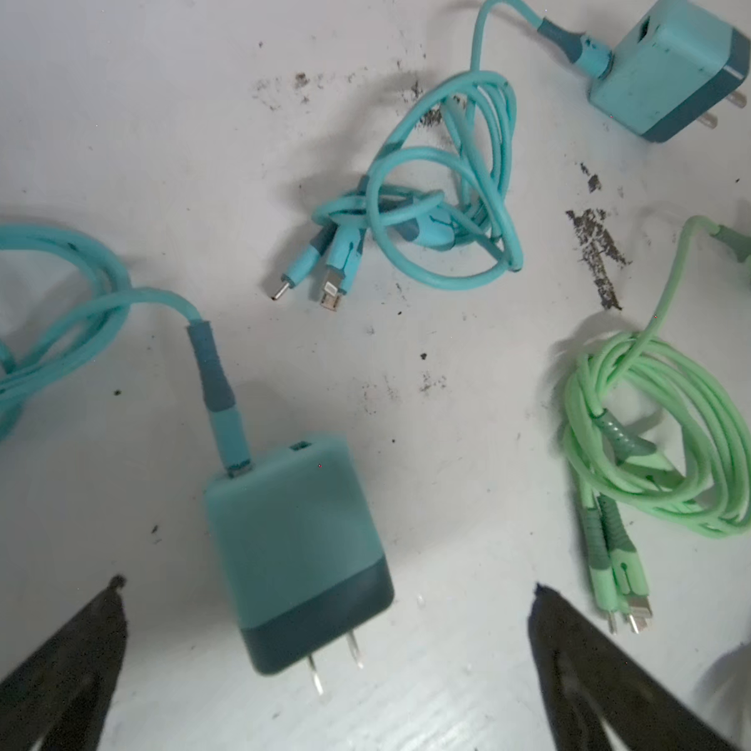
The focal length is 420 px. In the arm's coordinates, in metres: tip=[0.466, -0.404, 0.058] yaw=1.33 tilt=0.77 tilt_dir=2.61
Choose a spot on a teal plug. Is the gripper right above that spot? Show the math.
Teal plug: pixel (298, 554)
Spot straight below the gripper: (312, 594)
Gap right in the image ≈ -0.004 m
Gap up in the image ≈ 0.009 m
Image right, in the arm's axes = (cos(yaw), sin(yaw)) = (cos(1.33), sin(1.33)) = (0.238, 0.971)
Image up, in the arm's axes = (-sin(yaw), cos(yaw)) = (-0.971, 0.238)
Move = gap right × image right + gap up × image up = -0.004 × (0.238, 0.971) + 0.009 × (-0.971, 0.238) = (-0.010, -0.002) m
New position = tip + move = (0.466, -0.404) + (-0.010, -0.002) = (0.456, -0.406) m
Length of the move = √((-0.010)² + (-0.002)²) = 0.010 m
Lined up (within 0.02 m)? 0.010 < 0.02, so yes
